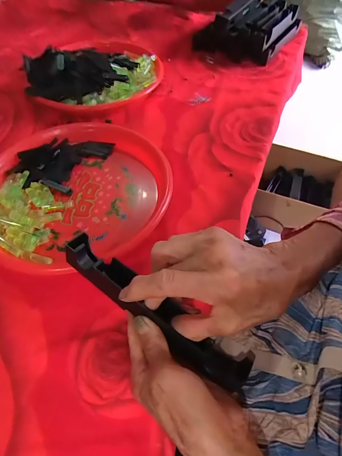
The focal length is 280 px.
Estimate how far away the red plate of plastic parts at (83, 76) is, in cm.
51.6
